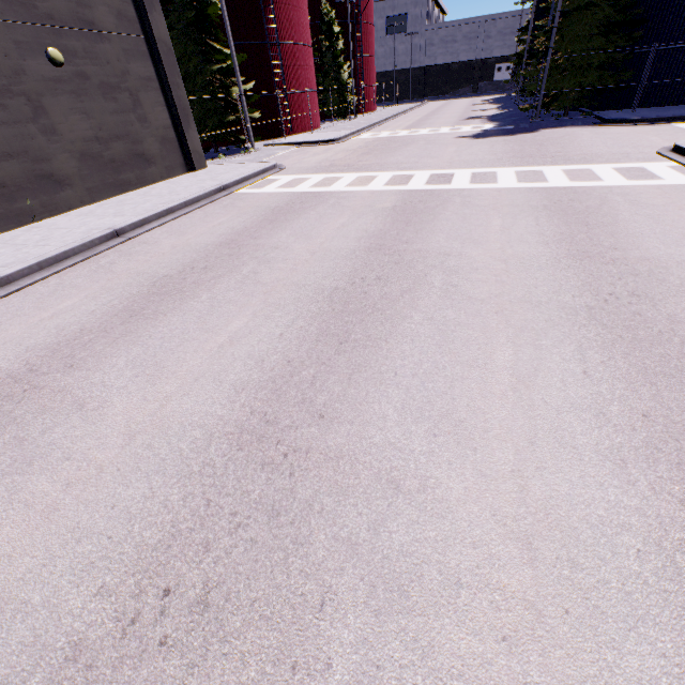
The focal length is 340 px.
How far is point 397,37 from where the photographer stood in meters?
64.0

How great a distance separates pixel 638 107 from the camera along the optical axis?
2158 centimetres

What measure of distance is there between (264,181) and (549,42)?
20.2m

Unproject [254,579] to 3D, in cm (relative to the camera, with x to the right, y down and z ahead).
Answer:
(-63, 168, 243)

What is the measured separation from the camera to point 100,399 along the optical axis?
4137 millimetres

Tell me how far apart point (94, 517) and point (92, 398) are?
1753mm

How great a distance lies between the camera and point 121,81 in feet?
42.5

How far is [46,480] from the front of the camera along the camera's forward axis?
10.7 ft

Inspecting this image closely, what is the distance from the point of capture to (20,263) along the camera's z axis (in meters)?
7.66

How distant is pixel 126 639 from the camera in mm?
2215

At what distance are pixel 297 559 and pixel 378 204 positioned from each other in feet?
30.7

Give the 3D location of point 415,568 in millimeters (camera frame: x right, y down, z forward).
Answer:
(511, 1579, 2389)

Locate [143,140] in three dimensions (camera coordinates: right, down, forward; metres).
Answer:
(-8.17, -8.30, 14.09)

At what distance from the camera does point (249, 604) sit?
91.0 inches

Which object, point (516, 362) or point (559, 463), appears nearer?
point (559, 463)

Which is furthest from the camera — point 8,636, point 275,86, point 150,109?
point 275,86

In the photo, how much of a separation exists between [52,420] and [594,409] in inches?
229

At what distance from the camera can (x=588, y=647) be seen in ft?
6.52

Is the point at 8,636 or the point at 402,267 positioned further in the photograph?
the point at 402,267

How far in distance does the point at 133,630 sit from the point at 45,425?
2729mm

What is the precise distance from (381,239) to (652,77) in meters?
25.9

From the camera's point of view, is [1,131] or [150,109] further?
[150,109]

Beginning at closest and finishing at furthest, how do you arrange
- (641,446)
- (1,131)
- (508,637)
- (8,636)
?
(508,637)
(8,636)
(641,446)
(1,131)
